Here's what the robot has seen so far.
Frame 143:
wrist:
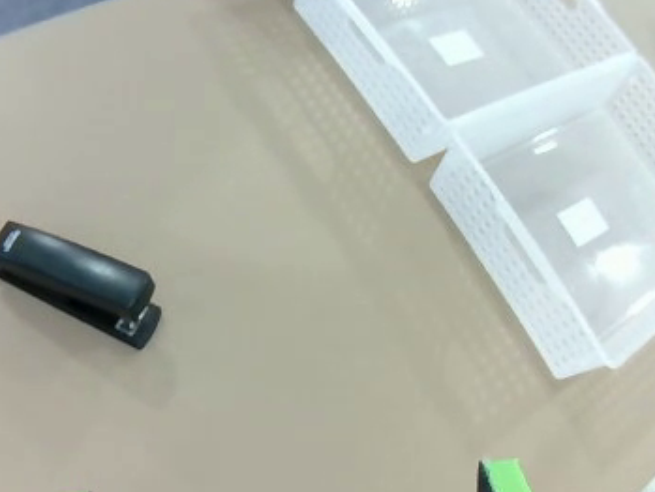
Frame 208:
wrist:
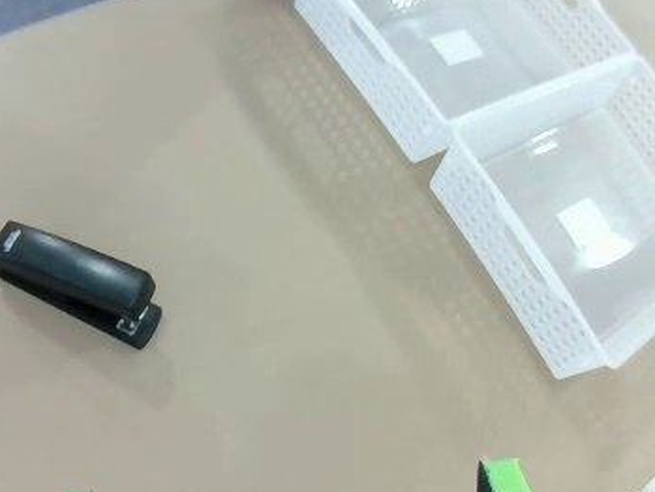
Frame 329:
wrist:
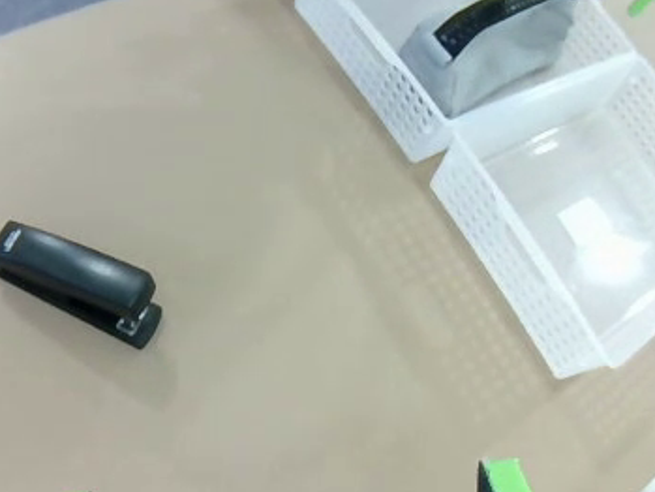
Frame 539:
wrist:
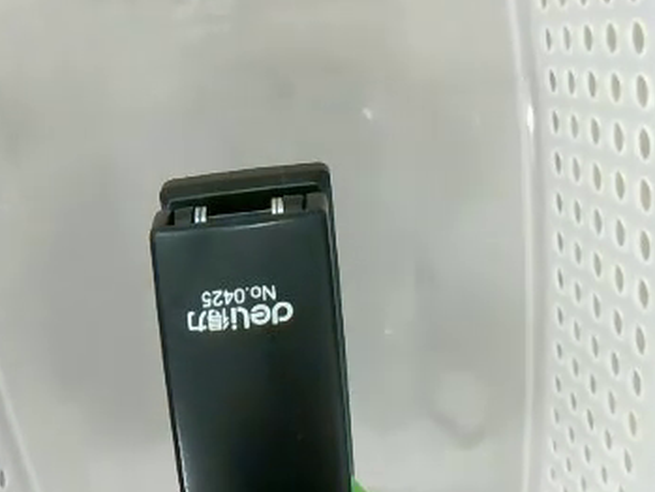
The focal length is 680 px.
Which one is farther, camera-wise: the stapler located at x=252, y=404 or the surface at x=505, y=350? The surface at x=505, y=350.
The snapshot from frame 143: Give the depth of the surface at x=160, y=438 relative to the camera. ~41.7 cm.
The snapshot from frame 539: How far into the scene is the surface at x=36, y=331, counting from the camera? ~20.7 cm.
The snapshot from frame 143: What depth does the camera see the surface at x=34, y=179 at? ~46.9 cm.
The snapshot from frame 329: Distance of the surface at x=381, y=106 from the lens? ~57.2 cm.
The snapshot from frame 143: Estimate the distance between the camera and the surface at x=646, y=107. ~64.6 cm.
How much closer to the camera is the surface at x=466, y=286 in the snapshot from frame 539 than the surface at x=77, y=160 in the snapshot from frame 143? 27.2 cm.
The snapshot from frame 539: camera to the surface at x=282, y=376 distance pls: ~10.0 cm.
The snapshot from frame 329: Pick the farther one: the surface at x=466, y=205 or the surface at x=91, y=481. The surface at x=466, y=205.
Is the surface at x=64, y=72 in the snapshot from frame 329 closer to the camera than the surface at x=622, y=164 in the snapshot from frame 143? Yes.
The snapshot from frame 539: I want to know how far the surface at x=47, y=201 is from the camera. ~19.6 cm.
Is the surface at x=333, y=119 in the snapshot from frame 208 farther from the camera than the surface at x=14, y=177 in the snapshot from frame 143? Yes.
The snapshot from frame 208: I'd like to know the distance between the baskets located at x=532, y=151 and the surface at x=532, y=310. ~18.0 cm.
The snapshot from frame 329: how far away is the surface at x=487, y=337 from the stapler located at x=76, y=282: ~31.0 cm.
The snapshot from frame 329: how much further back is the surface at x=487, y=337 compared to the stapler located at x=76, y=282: ~13.3 cm.
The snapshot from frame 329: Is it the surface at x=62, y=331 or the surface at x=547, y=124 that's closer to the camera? The surface at x=62, y=331.
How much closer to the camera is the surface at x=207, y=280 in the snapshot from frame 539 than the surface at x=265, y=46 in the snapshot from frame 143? 48.8 cm.
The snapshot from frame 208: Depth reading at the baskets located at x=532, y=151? ~62.2 cm.
